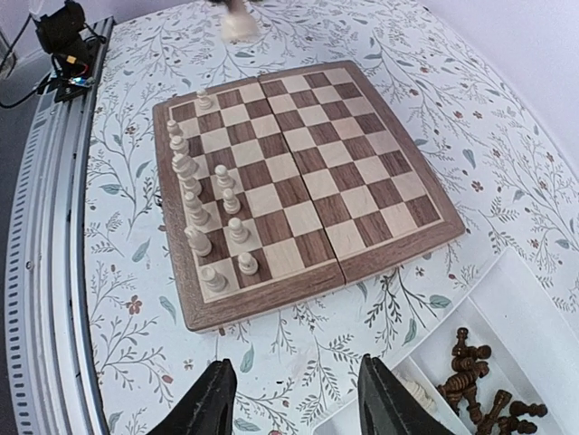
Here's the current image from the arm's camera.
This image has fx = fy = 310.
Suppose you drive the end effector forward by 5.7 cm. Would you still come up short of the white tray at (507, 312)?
yes

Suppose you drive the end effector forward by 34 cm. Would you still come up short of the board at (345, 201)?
no

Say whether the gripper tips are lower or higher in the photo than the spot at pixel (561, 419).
higher

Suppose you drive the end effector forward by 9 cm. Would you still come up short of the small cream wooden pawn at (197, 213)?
yes

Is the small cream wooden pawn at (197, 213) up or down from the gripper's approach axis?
down

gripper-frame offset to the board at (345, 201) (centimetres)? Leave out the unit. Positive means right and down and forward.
(5.2, 2.6, 21.0)

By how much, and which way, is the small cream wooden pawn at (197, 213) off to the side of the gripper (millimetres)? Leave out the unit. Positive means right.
-84

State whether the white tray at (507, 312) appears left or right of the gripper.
right

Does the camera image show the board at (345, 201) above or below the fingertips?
above

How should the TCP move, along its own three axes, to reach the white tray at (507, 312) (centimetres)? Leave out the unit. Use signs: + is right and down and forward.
(23.2, 11.8, 13.1)

